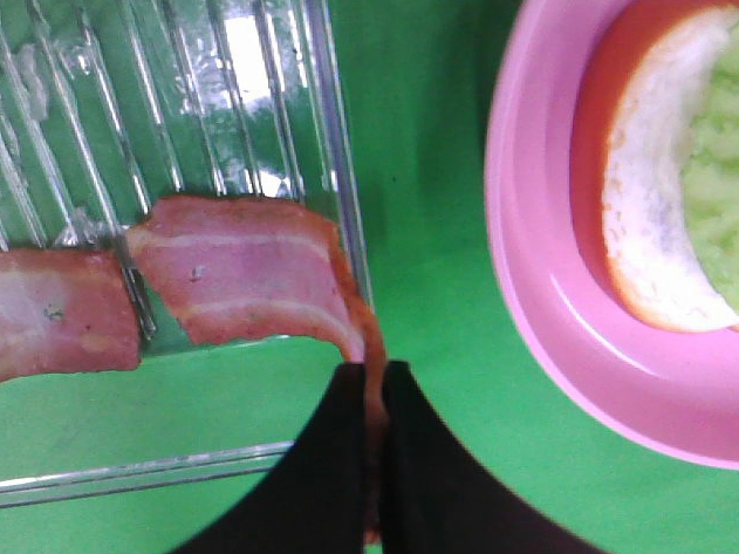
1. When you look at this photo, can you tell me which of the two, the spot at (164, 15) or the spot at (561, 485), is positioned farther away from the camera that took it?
spot at (561, 485)
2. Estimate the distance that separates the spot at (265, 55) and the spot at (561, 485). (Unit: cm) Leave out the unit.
19.1
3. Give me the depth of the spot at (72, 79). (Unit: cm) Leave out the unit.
15.2
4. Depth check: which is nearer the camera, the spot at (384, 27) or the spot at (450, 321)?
spot at (384, 27)
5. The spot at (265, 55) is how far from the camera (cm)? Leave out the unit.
15.1
